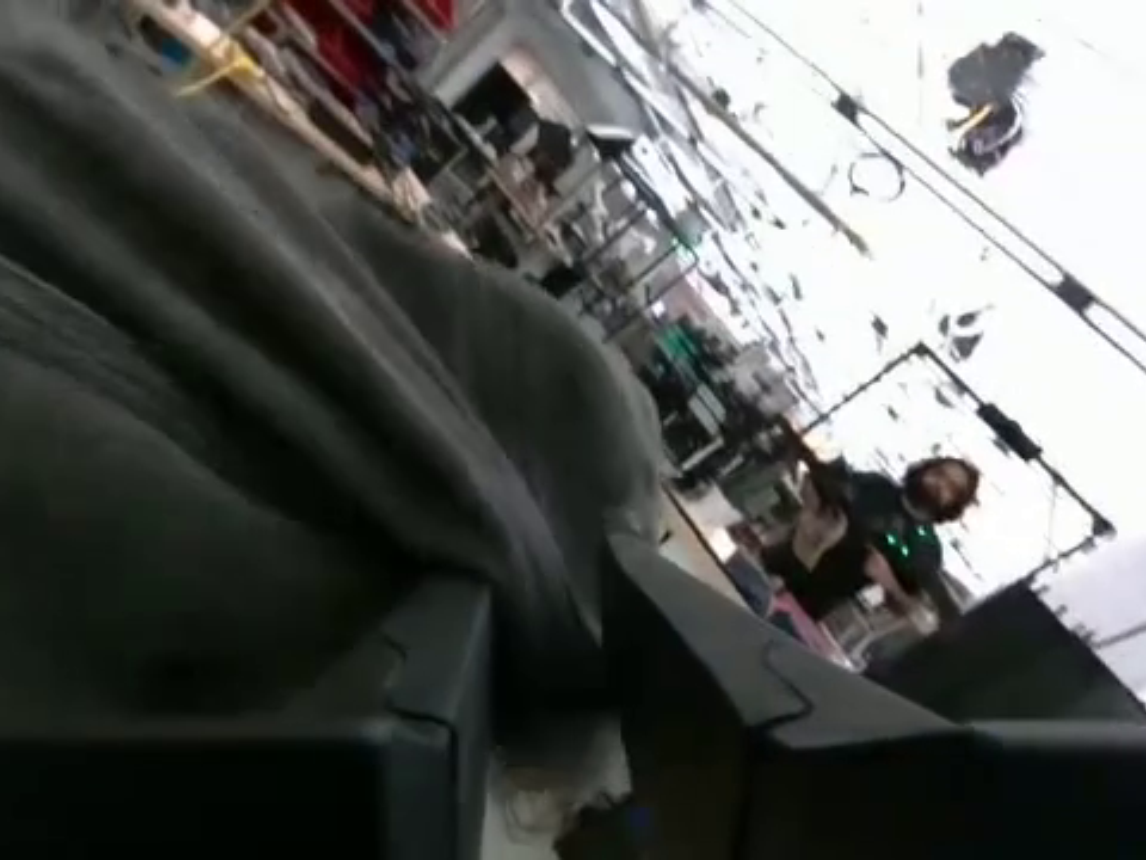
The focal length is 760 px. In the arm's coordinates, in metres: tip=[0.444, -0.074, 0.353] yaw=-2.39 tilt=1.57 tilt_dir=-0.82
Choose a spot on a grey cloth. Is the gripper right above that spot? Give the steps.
Grey cloth: pixel (46, 421)
Where the gripper would land: (420, 668)
Gap right in the picture ≈ -0.061 m
Gap up in the picture ≈ -0.011 m (measured in the arm's xy plane; from this camera angle, the point appears above the landing spot)
Picture right, in the arm's axes = (cos(yaw), sin(yaw)) = (cos(-2.39), sin(-2.39)) = (-0.731, -0.683)
Picture up, in the arm's axes = (-sin(yaw), cos(yaw)) = (0.683, -0.731)
Move = gap right × picture right + gap up × picture up = -0.061 × (-0.731, -0.683) + (-0.011) × (0.683, -0.731) = (0.037, 0.050) m
Goal = tip + move = (0.444, -0.074) + (0.037, 0.050) = (0.481, -0.024) m
Distance to move = √(0.037² + 0.050²) = 0.062 m
Lined up (within 0.02 m)? 0.062 ≥ 0.02, so no
